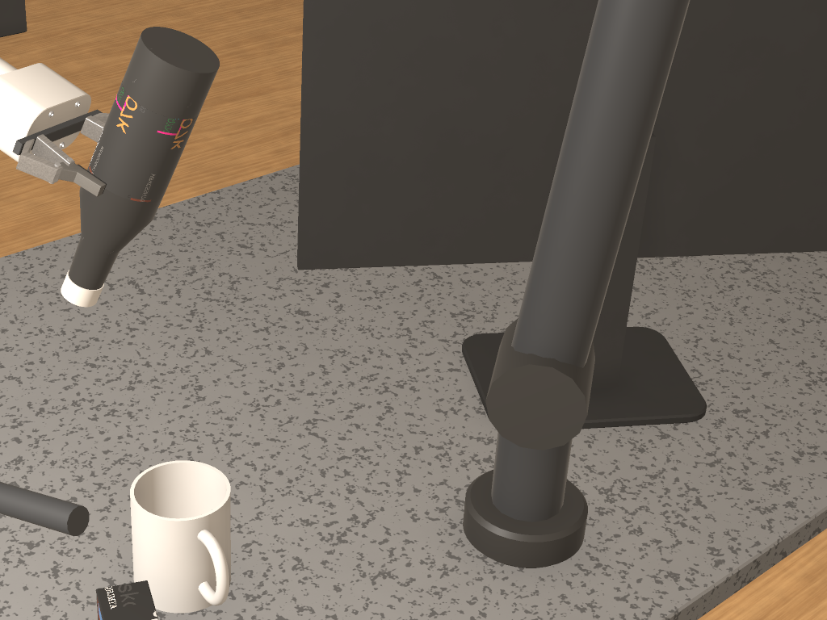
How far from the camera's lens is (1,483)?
3.518 feet

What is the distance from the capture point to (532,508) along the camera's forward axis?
122.0 cm

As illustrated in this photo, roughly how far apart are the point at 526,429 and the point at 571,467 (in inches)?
8.07

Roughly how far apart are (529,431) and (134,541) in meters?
0.321

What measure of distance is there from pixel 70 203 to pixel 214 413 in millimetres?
1971

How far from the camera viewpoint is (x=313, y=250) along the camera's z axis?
1.350 metres

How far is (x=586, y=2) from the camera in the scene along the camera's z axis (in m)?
1.277

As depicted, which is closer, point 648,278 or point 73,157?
point 648,278

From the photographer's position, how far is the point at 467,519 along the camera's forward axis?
1.247m

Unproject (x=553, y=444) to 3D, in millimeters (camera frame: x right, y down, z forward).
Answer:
(111, 107, 1169)

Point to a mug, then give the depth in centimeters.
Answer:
(182, 545), 112.3 centimeters

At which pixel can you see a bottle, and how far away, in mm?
[139, 151], 1072 mm

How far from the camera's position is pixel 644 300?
163.9 centimetres

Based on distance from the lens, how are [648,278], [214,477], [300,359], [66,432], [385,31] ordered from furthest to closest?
1. [648,278]
2. [300,359]
3. [66,432]
4. [385,31]
5. [214,477]

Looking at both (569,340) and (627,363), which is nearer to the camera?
(569,340)

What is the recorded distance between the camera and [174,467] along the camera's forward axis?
46.27 inches

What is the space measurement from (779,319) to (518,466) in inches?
21.17

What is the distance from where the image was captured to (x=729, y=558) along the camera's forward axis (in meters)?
1.257

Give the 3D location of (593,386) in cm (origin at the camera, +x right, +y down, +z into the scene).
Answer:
(17.8, 7.5, 145.5)
